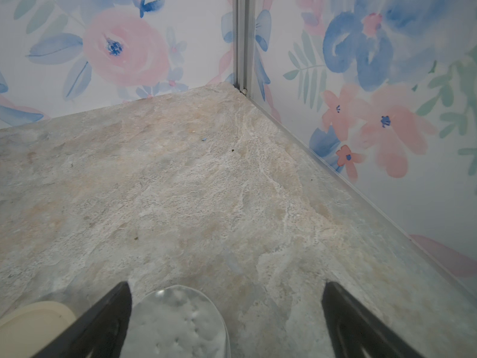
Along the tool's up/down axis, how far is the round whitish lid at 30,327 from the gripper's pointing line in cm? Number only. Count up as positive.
-6.3
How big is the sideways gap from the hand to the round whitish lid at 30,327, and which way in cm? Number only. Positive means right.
-14.3
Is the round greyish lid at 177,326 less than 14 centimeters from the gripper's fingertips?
Yes.
